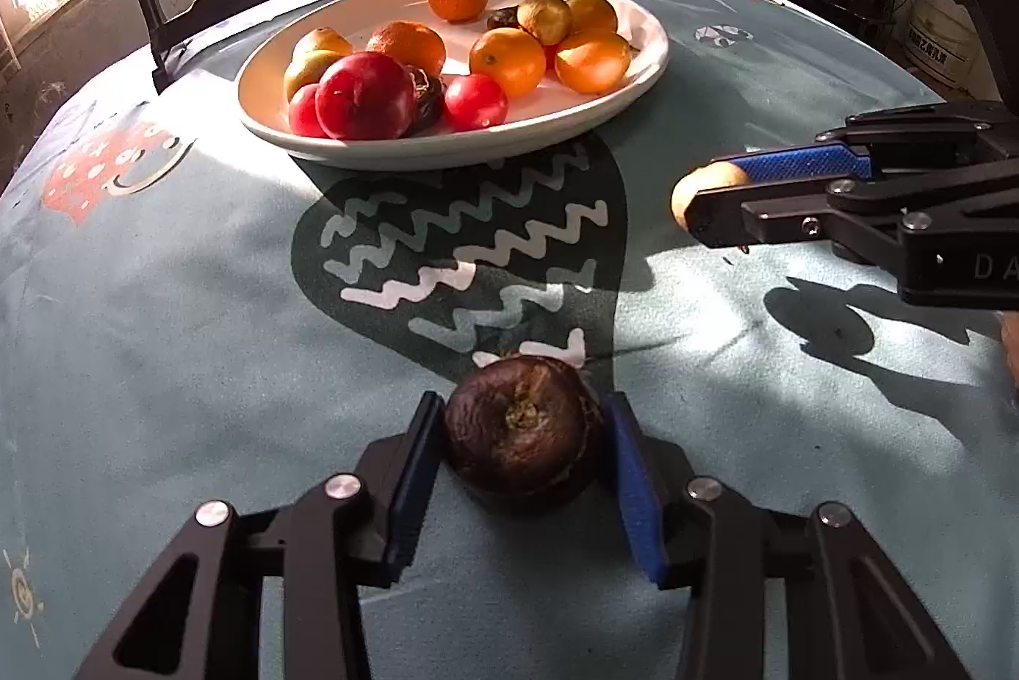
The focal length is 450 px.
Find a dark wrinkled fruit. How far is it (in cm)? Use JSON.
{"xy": [524, 423], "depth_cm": 10.5}
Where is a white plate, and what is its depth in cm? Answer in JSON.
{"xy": [357, 11], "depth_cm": 28.3}
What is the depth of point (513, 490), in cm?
9.9
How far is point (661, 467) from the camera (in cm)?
8.5
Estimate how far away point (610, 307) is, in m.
0.153
